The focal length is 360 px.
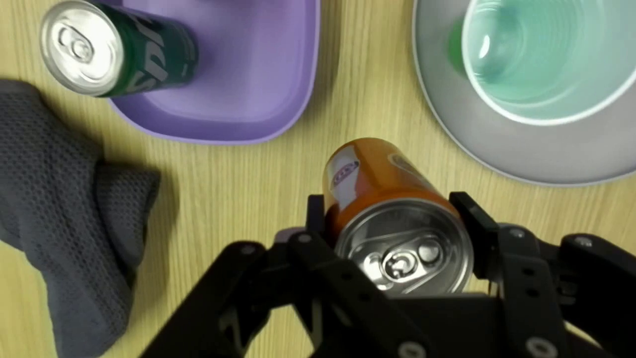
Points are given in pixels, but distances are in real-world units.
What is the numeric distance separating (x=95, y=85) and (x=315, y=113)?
0.164 meters

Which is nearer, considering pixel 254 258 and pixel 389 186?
pixel 254 258

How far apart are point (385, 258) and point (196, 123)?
0.243 metres

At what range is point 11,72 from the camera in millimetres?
326

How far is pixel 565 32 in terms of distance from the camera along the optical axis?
246mm

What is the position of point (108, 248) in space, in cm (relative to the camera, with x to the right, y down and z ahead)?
(-17.8, 5.9, 30.7)

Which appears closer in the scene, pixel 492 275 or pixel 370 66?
pixel 492 275

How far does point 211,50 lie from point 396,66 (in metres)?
0.156

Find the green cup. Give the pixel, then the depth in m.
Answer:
(542, 60), 0.264 m

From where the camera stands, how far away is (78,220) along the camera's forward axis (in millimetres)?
295

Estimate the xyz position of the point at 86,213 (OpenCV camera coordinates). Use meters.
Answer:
(-0.189, 0.027, 0.294)

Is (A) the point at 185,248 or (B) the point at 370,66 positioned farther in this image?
(A) the point at 185,248

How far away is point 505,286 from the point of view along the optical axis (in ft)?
0.304

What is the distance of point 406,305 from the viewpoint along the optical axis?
9.5cm

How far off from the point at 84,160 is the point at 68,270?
9.4 cm

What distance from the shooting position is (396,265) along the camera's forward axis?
0.140m

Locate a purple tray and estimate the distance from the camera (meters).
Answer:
[238, 132], 0.320 meters

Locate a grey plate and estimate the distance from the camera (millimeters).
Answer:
(496, 148), 311 millimeters

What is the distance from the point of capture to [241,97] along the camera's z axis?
31.8 centimetres

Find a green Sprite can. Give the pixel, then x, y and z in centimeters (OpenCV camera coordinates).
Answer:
(154, 56), at (-10.7, -7.9, 23.5)

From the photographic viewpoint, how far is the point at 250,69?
1.021 ft
